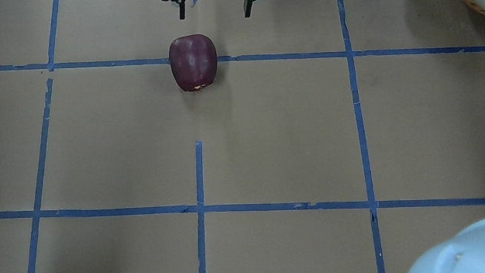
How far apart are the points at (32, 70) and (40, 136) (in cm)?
12.0
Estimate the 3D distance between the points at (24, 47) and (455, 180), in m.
0.702
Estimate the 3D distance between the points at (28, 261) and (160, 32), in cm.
40.6
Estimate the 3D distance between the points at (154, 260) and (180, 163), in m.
0.143
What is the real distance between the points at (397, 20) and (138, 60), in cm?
43.5
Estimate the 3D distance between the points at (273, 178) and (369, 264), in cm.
17.3
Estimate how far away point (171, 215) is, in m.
0.781
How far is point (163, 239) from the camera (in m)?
0.772
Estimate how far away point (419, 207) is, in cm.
77.1
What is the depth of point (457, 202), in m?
0.772
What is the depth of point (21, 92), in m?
0.876
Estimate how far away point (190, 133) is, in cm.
83.2
